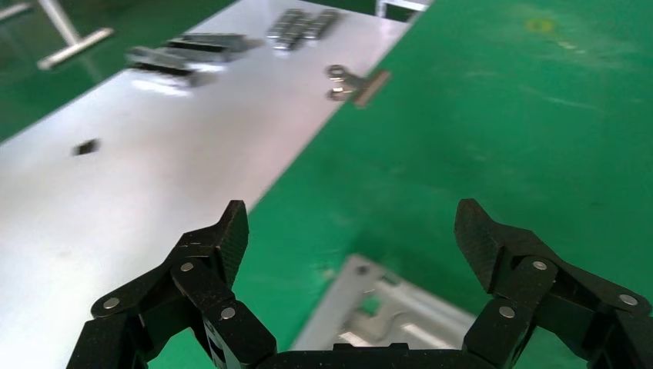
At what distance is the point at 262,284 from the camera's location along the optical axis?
25.0 cm

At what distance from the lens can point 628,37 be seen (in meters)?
0.42

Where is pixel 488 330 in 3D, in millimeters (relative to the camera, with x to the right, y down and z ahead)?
(38, 34, 79)

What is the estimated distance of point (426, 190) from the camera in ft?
0.96

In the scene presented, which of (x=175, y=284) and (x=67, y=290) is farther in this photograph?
(x=67, y=290)

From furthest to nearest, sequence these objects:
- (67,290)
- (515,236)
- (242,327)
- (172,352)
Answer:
(67,290) > (172,352) > (515,236) > (242,327)

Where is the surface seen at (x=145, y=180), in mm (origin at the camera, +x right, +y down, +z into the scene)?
(-252, -12, 463)

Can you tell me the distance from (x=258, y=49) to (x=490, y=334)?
663 mm

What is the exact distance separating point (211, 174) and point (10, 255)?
0.26 m

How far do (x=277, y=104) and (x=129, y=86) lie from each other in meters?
0.29

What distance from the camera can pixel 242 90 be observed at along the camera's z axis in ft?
1.87

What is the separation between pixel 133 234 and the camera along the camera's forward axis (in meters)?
0.41

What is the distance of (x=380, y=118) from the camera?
35.5 cm

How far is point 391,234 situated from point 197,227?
0.828 ft

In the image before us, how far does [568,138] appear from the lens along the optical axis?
1.053 ft

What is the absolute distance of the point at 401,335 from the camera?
0.22 m

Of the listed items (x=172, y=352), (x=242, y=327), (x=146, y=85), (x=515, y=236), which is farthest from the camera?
(x=146, y=85)

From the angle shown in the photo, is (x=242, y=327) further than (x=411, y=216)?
No

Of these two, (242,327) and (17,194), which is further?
(17,194)

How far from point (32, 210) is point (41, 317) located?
172 mm

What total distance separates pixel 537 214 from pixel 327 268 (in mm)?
178

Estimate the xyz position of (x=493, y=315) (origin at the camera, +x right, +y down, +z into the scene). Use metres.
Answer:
(0.042, 0.032, 0.083)

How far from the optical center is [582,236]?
25.8 cm
